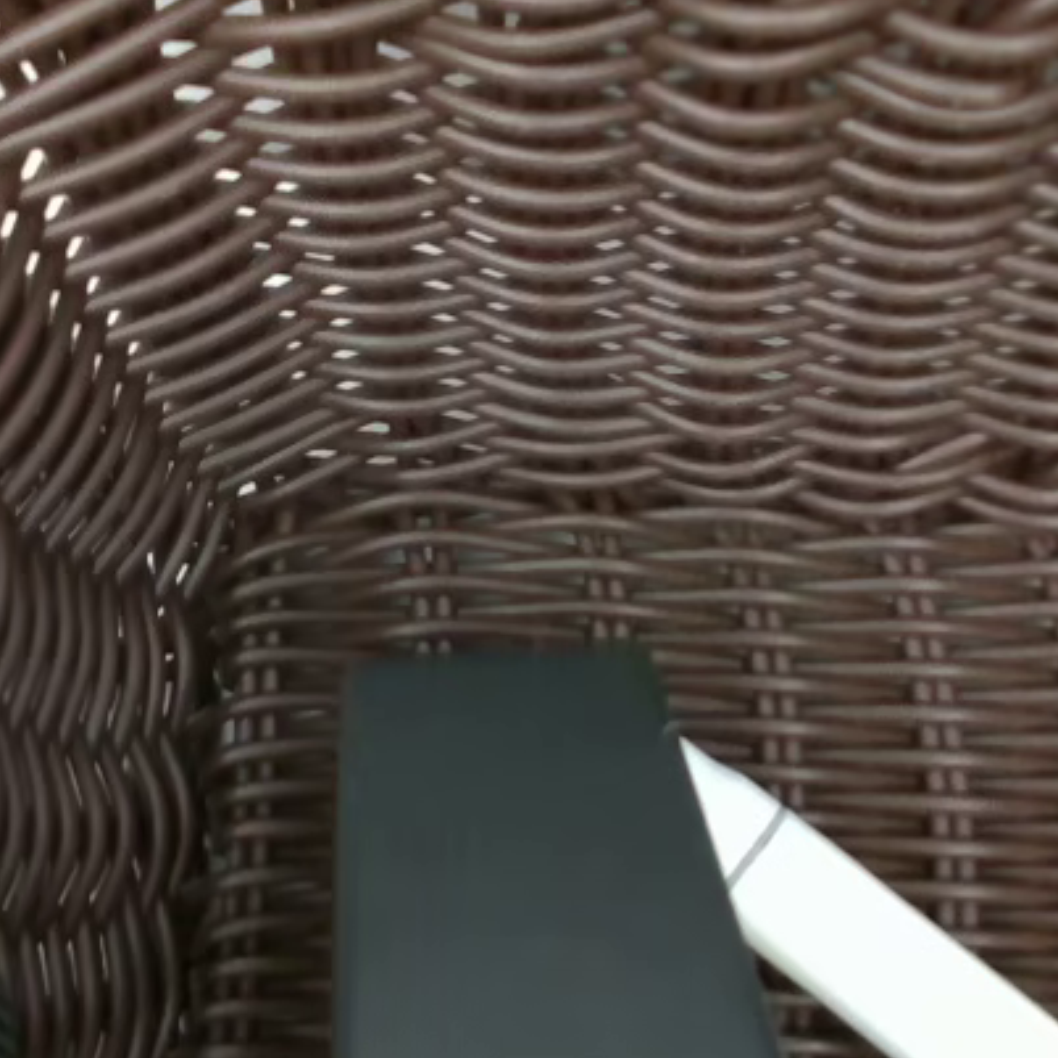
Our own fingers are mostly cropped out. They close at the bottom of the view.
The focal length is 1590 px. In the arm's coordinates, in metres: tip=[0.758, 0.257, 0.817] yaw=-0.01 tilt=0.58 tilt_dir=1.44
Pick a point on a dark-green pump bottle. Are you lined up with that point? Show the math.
Dark-green pump bottle: pixel (540, 932)
Spot straight below the gripper: (557, 1016)
Gap right in the picture: about 0.000 m
Gap up in the picture: about 0.006 m
Picture right, in the arm's axes = (cos(yaw), sin(yaw)) = (cos(-0.01), sin(-0.01)) = (1.000, -0.010)
Picture up, in the arm's axes = (-sin(yaw), cos(yaw)) = (0.010, 1.000)
Move = gap right * picture right + gap up * picture up = 0.000 * (1.000, -0.010) + 0.006 * (0.010, 1.000) = (0.000, 0.006) m
New position = tip + move = (0.758, 0.257) + (0.000, 0.006) = (0.758, 0.263) m
Length of the move = sqrt(0.000^2 + 0.006^2) = 0.006 m
Lined up (within 0.02 m)? 0.006 < 0.02, so yes
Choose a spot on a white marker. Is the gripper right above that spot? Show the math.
White marker: pixel (898, 972)
Spot straight below the gripper: (557, 1016)
Gap right in the picture: about 0.047 m
Gap up in the picture: about 0.000 m
Picture right, in the arm's axes = (cos(yaw), sin(yaw)) = (cos(-0.01), sin(-0.01)) = (1.000, -0.010)
Picture up, in the arm's axes = (-sin(yaw), cos(yaw)) = (0.010, 1.000)
Move = gap right * picture right + gap up * picture up = 0.047 * (1.000, -0.010) + 0.000 * (0.010, 1.000) = (0.047, 0.000) m
New position = tip + move = (0.758, 0.257) + (0.047, 0.000) = (0.805, 0.257) m
Length of the move = sqrt(0.047^2 + 0.000^2) = 0.047 m
Lined up (within 0.02 m)? 0.047 >= 0.02, so no
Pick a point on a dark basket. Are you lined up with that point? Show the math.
Dark basket: pixel (714, 301)
Spot straight below the gripper: (557, 1016)
Gap right in the picture: about 0.025 m
Gap up in the picture: about 0.077 m
Picture right, in the arm's axes = (cos(yaw), sin(yaw)) = (cos(-0.01), sin(-0.01)) = (1.000, -0.010)
Picture up, in the arm's axes = (-sin(yaw), cos(yaw)) = (0.010, 1.000)
Move = gap right * picture right + gap up * picture up = 0.025 * (1.000, -0.010) + 0.077 * (0.010, 1.000) = (0.026, 0.077) m
New position = tip + move = (0.758, 0.257) + (0.026, 0.077) = (0.784, 0.334) m
Length of the move = sqrt(0.026^2 + 0.077^2) = 0.081 m
Lined up (within 0.02 m)? 0.081 >= 0.02, so no
